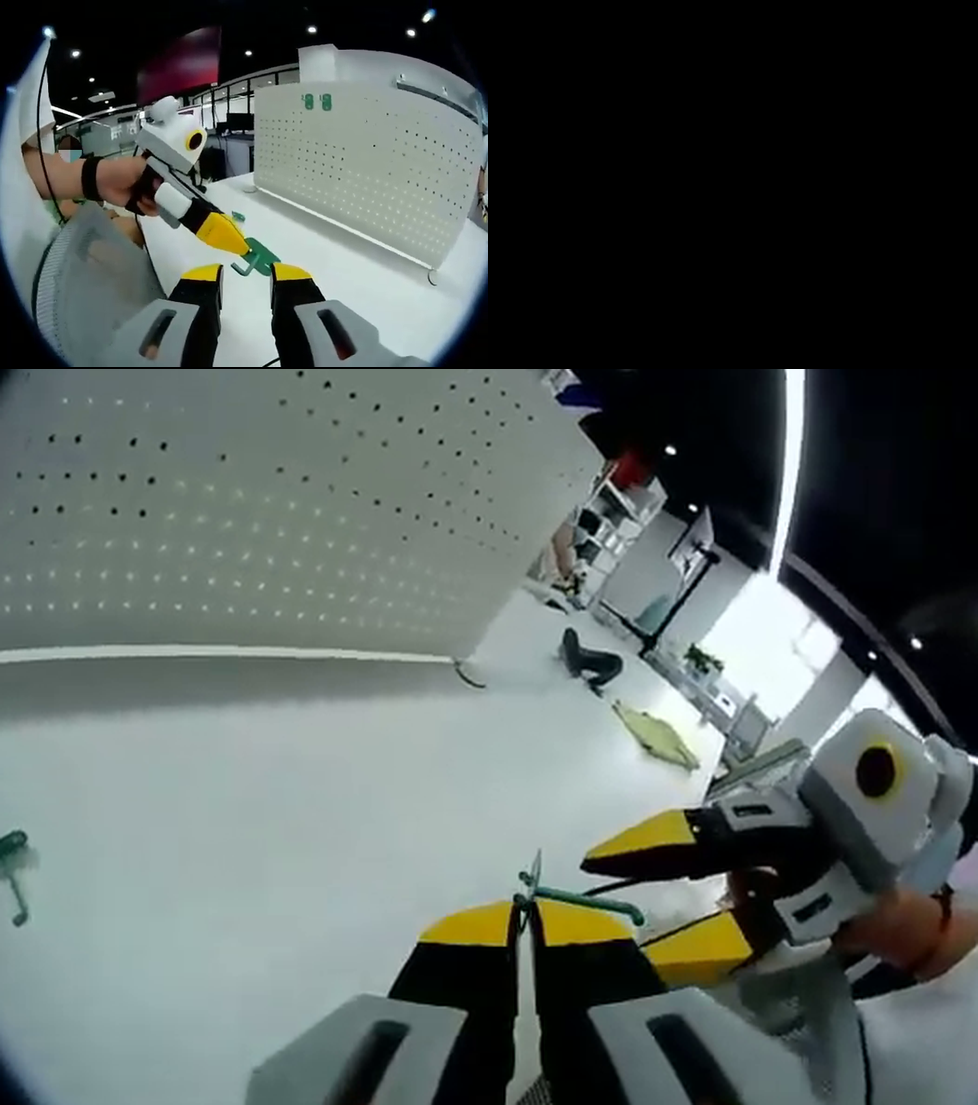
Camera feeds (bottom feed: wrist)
[request] Is the surface at (828, 653) further away from the camera than the white table at pixel (245, 820)? Return a boolean.
[reply] True
[request] What's the distance to the surface at (492, 610) from the camera position? Report lengths in metres.
[reply] Approximately 0.539m.
[request] Given the big pegboard at pixel (264, 485) and the surface at (554, 502), return the one closer to the camera.
[reply] The big pegboard at pixel (264, 485).
[request] Please determine whether the surface at (501, 546) is closer to the camera than the surface at (770, 610). Return a boolean.
[reply] True
[request] Give the depth of the surface at (787, 616) relative to the camera. Report lengths in metres.
[reply] Approximately 4.082m.
[request] Please determine how far apart the surface at (554, 502) and the surface at (770, 610) are. Report lengths in metres.
[reply] Approximately 5.538m.
[request] Tell me the distance from the camera to the surface at (733, 756). Report lengths in metres.
[reply] Approximately 3.085m.
